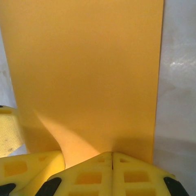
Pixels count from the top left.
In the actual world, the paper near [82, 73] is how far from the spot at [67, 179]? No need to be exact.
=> approximately 5 centimeters
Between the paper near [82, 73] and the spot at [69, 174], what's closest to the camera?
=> the spot at [69, 174]
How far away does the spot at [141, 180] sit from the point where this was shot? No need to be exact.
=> approximately 7 centimeters
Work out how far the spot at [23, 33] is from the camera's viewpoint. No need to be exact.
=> approximately 11 centimeters
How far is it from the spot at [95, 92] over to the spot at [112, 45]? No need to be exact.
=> approximately 3 centimeters
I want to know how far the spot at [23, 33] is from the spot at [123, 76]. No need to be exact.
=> approximately 7 centimeters
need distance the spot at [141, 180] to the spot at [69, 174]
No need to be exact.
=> approximately 3 centimeters
